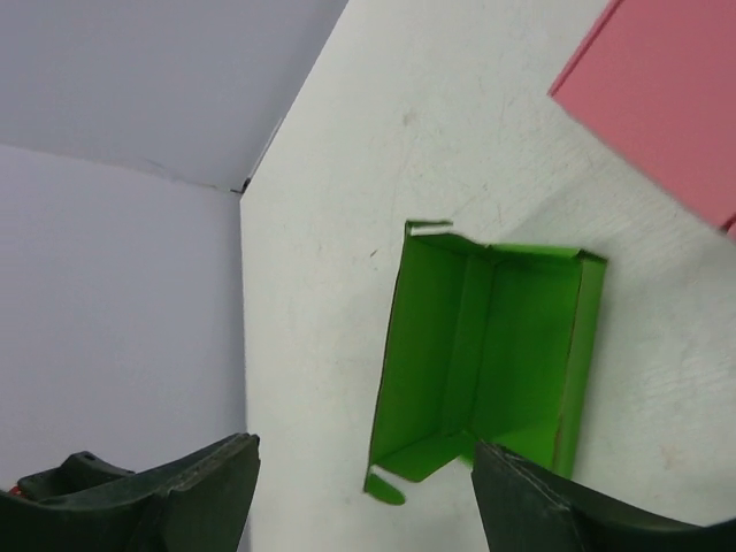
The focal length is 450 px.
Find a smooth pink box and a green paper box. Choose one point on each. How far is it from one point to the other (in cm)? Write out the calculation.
Smooth pink box: at (648, 81), depth ≈ 20.5 cm
Green paper box: at (489, 339), depth ≈ 29.7 cm
Offset across the image ≈ 14.0 cm
Depth offset = 29.7 - 20.5 = 9.2 cm
Total distance = √(offset across the image² + depth offset²) = √(14.0² + 9.2²) = 16.8 cm
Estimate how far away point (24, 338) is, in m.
0.619
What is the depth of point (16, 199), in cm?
69.2
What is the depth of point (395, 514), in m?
0.359
